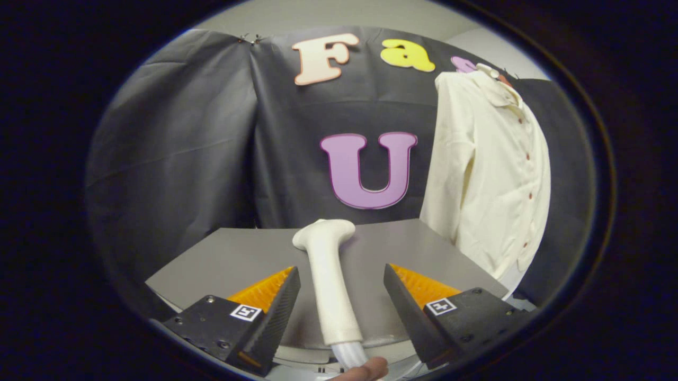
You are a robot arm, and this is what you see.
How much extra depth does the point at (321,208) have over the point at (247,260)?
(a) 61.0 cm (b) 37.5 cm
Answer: b
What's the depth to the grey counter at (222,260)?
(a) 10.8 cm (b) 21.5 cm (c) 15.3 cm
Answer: b
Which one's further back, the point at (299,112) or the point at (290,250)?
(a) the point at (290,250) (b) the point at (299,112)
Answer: b
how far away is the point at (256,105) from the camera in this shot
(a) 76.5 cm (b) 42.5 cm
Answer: b
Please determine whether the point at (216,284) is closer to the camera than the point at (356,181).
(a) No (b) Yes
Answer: b
